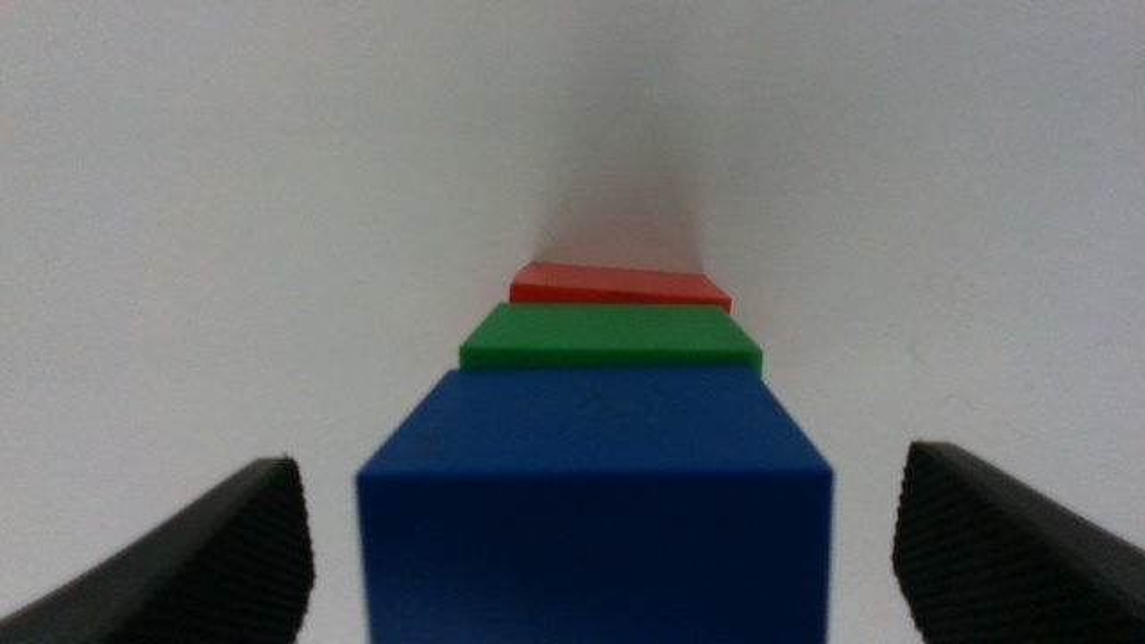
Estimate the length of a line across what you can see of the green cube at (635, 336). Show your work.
Real span ≈ 5.5 cm
Endpoints: (473, 334), (750, 339)
Span in the image = √((750 - 473)² + (339 - 334)²) = 277 px
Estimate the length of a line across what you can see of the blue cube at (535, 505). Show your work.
Real span ≈ 6.0 cm
Endpoints: (360, 505), (831, 505)
Span in the image = 831 - 360 = 471 px
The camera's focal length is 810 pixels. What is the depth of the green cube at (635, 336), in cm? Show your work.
Depth = focal length × real span / span in the image = 810 × 5.5 / 277 = 16.1 cm
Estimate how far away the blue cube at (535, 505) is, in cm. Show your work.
Depth = focal length × real span / span in the image = 810 × 6.0 / 471 = 10.3 cm
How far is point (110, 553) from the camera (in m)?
0.246
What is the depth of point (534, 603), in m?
0.102
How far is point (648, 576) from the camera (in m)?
0.102
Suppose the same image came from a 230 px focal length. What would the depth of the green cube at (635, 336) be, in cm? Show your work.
Depth = focal length × real span / span in the image = 230 × 5.5 / 277 = 4.6 cm
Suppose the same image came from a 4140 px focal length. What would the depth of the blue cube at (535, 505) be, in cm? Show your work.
Depth = focal length × real span / span in the image = 4140 × 6.0 / 471 = 52.7 cm
